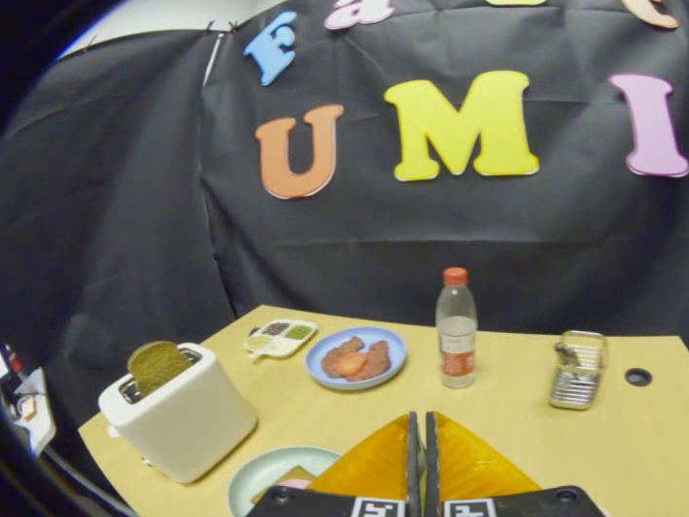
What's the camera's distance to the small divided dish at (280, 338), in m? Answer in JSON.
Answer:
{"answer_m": 0.740}
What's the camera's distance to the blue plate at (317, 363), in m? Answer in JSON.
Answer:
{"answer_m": 0.605}
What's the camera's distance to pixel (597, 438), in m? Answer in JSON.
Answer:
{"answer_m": 0.244}
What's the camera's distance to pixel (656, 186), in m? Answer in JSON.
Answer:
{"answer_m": 0.411}
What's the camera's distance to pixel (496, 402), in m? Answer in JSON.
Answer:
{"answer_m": 0.396}
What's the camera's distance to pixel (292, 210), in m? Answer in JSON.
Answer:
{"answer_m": 0.962}
